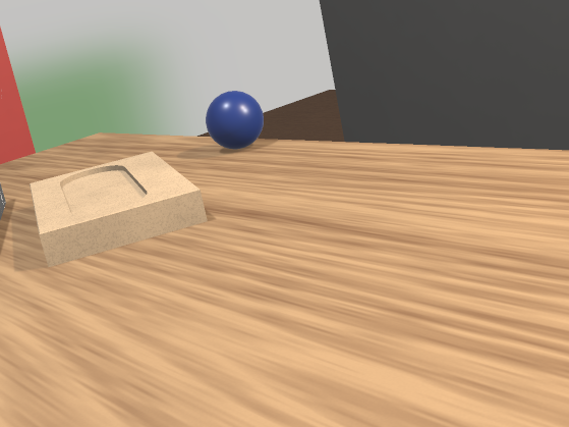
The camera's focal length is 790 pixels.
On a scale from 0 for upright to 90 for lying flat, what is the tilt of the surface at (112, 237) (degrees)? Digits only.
0

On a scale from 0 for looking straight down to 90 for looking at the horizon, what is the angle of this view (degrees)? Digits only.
73

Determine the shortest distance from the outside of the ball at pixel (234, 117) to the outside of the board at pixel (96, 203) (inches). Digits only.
2

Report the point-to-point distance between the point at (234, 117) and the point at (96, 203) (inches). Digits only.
6

